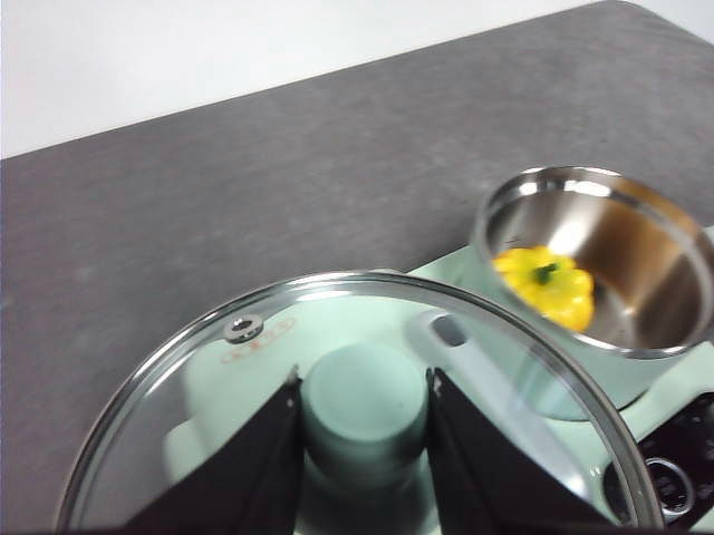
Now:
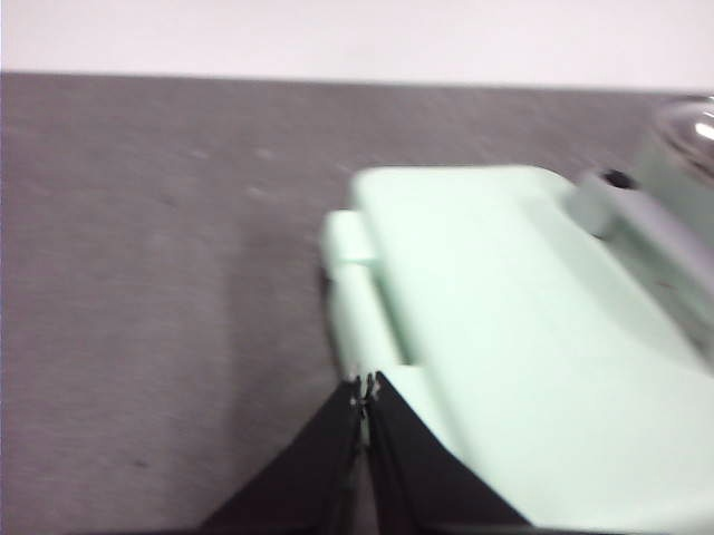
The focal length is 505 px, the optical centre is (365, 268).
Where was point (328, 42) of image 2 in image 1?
[116, 84]
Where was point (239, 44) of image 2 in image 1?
[6, 117]
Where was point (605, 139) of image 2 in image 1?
[443, 125]
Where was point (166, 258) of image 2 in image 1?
[5, 481]
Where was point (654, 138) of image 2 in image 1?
[475, 249]
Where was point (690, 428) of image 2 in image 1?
out of view
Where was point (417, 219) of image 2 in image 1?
hidden
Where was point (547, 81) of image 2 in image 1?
[374, 54]
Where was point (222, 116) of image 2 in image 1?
[15, 226]
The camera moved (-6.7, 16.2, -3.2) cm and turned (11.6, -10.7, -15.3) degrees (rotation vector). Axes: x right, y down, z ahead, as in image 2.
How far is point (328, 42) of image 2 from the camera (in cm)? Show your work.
In image 1: (116, 84)
Lens distortion: small
With the camera's turn undone = (116, 84) rotated by (-11.6, 10.7, 15.3) degrees = (271, 160)
Shift in y = 160 - 42 = 118 px
Pixels from centre = 160 - 268 = -108 px
Depth = (focal length * move down - pixels from centre * move ahead) / shift = (505 * 16.2 - (-108) * (-3.2)) / 118 = (8181 - 345.6) / 118 = 7835.4 / 118 = 66.4 cm
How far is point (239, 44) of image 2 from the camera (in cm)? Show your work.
In image 1: (6, 117)
Lens distortion: small
With the camera's turn undone = (6, 117) rotated by (-11.6, 10.7, 15.3) degrees = (176, 167)
Shift in y = 167 - 44 = 123 px
Pixels from centre = 167 - 268 = -101 px
Depth = (focal length * move down - pixels from centre * move ahead) / shift = (505 * 16.2 - (-101) * (-3.2)) / 123 = (8181 - 323.2) / 123 = 7857.8 / 123 = 63.9 cm
